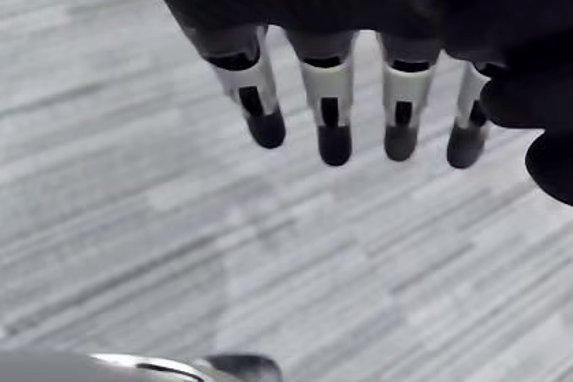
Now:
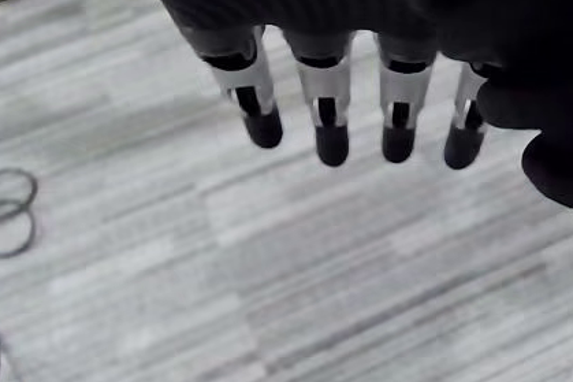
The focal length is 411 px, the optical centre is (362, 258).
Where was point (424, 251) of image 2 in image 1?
[184, 207]
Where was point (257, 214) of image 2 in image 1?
out of view
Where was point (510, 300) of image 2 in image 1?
[263, 250]
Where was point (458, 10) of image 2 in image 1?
on the gripper
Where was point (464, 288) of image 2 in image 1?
[221, 241]
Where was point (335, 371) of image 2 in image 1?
[86, 326]
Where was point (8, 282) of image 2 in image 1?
out of view
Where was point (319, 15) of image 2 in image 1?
on the gripper
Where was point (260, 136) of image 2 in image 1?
on the gripper
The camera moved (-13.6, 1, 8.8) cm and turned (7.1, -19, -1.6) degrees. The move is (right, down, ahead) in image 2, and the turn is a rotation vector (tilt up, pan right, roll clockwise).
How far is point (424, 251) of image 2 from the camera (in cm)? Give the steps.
Match in image 1: (184, 207)
Lens distortion: small
Corrected for the turn = (184, 207) rotated by (-7.1, 19, 1.6) degrees = (332, 258)
Disparity in x = 332 - 424 = -92 px
Pixels from centre = 332 - 362 = -30 px
Depth = (focal length · move right - pixels from centre · move ahead) / disparity = (411 · (-13.6) - (-30) · 8.8) / (-92) = (-5589.6 - (-264)) / (-92) = -5325.6 / (-92) = 57.9 cm
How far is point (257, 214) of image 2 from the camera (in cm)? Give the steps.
Match in image 1: out of view, so can't triangulate
Estimated depth ≈ 61.6 cm
